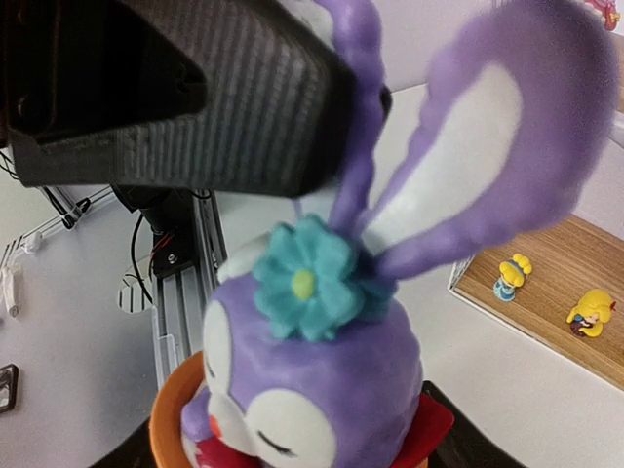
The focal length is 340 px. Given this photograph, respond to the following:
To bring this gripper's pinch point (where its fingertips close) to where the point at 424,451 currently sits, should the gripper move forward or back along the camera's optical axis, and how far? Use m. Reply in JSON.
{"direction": "back", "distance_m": 0.034}

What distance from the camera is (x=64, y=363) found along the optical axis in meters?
0.374

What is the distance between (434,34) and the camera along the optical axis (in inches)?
23.59

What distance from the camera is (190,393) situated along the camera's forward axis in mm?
73

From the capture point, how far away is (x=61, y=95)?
5.1 centimetres

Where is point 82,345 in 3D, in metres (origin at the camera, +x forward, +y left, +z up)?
(0.388, 0.317, -0.158)

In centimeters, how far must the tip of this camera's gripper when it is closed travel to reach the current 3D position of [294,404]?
4.6

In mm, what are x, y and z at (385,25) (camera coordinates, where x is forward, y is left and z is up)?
(560, -158, 410)

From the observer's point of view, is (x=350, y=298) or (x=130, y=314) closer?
(x=350, y=298)

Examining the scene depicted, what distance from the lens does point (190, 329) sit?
370 mm

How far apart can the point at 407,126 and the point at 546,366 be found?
1.465ft

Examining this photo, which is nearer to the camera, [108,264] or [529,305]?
[529,305]

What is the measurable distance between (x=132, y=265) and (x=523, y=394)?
530 millimetres

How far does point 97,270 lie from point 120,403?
0.809ft

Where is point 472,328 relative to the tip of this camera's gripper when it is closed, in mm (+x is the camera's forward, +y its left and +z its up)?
(212, -172, -44)

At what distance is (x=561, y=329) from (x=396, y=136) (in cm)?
39.9

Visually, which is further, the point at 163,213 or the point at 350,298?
the point at 163,213

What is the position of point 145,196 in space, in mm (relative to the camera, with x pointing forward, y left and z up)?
(418, 216, 51)

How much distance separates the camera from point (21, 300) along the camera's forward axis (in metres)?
0.486

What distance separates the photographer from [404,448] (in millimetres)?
62

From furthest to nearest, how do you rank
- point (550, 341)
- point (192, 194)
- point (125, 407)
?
point (192, 194)
point (125, 407)
point (550, 341)

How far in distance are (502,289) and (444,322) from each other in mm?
70

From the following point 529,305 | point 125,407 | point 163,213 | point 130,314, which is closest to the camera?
point 529,305

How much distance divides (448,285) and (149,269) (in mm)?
397

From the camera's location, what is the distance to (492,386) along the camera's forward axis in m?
0.261

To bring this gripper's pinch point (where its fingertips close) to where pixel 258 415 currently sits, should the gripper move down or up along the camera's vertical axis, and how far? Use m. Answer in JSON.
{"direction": "up", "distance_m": 0.018}

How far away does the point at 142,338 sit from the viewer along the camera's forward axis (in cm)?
37.5
